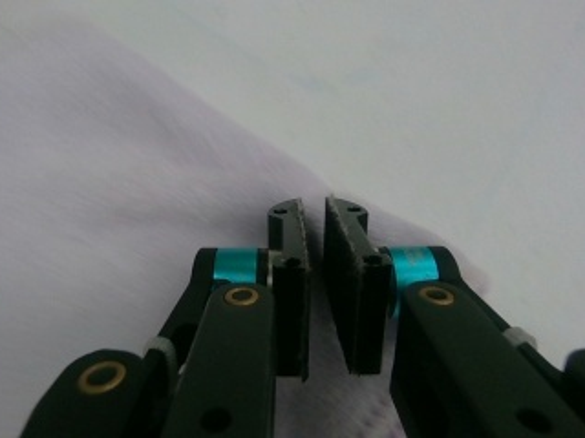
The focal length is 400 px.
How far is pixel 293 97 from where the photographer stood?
17.7cm

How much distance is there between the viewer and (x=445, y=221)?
6.32 inches

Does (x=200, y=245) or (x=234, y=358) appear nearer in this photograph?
(x=234, y=358)

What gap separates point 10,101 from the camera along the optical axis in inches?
6.20

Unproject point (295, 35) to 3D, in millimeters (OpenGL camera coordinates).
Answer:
(1, 90, -194)

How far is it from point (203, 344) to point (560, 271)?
0.154m

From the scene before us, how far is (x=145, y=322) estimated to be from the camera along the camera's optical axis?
0.129 metres

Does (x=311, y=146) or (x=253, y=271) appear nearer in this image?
(x=253, y=271)

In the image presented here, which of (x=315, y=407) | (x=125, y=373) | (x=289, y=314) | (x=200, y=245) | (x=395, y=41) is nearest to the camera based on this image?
(x=125, y=373)

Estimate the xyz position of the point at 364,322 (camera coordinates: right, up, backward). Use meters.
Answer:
(0.014, -0.021, -0.080)

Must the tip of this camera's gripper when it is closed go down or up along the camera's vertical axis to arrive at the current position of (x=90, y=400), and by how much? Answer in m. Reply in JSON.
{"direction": "down", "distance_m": 0.017}

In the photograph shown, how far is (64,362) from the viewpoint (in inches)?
4.75

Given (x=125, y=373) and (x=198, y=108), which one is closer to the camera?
(x=125, y=373)

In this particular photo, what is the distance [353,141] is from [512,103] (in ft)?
0.277

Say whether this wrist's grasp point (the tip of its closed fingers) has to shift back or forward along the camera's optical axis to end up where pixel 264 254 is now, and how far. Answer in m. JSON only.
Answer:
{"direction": "back", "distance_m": 0.025}

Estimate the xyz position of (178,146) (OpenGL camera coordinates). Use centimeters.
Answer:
(-4.6, 2.9, -15.8)

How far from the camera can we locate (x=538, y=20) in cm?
22.3

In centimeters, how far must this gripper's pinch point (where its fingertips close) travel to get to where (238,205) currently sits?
4.4

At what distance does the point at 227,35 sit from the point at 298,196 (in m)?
0.093

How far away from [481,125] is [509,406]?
0.164 m

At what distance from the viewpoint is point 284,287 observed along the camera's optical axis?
0.080m

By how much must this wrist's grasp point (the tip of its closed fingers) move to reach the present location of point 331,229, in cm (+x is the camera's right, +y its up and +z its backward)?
(0.8, 0.4, -0.3)

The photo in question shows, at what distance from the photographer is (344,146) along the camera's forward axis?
0.170 metres

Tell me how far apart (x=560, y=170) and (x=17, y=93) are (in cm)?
23.6

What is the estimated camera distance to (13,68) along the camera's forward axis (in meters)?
0.165

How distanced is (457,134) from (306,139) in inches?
2.73

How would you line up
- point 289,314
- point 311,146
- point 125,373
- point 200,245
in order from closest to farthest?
point 125,373
point 289,314
point 200,245
point 311,146
